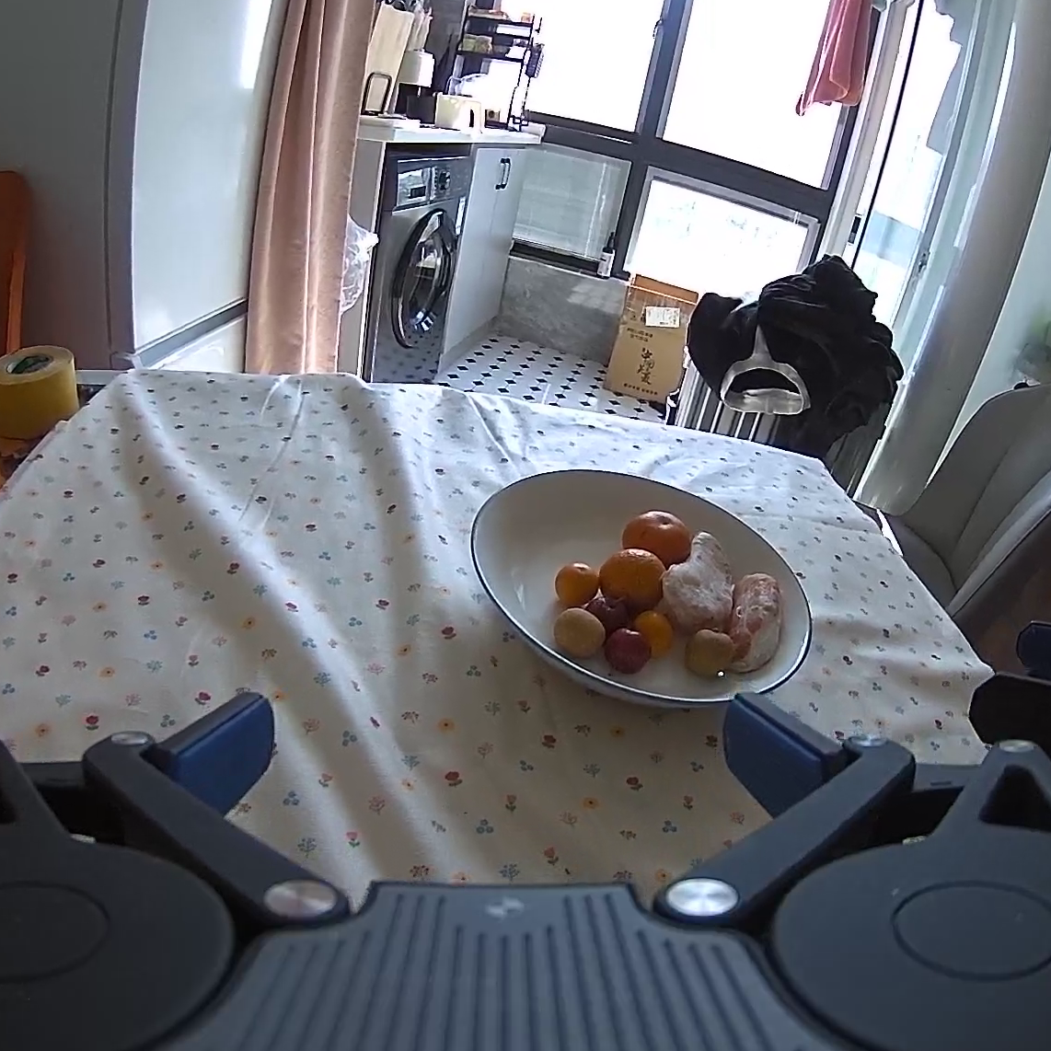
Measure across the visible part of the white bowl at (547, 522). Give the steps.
Real span ≈ 20.5 cm
Edges: (472, 529), (805, 652)
Span in pixels = √((805 - 472)² + (652 - 529)²) = 355 px
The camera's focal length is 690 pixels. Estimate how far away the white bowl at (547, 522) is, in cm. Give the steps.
Depth = focal length × real span / span in pixels = 690 × 20.5 / 355 = 39.8 cm
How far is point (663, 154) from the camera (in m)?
2.48
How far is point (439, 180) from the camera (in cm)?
181.0
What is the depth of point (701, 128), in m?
2.38
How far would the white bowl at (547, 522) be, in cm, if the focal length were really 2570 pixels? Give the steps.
Depth = focal length × real span / span in pixels = 2570 × 20.5 / 355 = 148.4 cm
